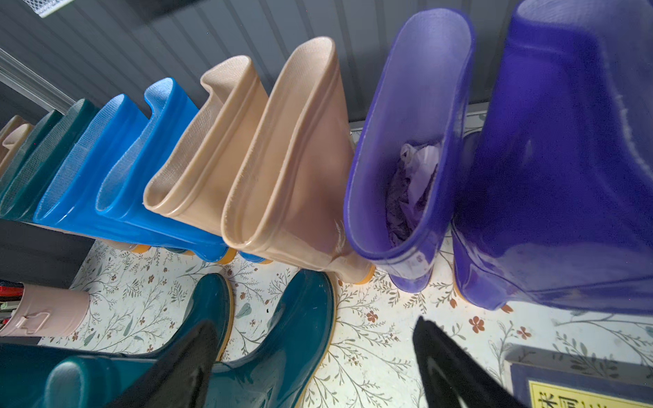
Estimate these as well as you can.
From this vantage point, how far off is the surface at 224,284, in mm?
413 millimeters
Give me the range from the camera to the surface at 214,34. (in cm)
40.3 centimeters
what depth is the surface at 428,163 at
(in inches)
7.1 inches
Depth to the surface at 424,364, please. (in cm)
9.1 centimeters
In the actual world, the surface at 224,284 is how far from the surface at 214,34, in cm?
41.4 centimeters
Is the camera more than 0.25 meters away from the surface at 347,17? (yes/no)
Yes
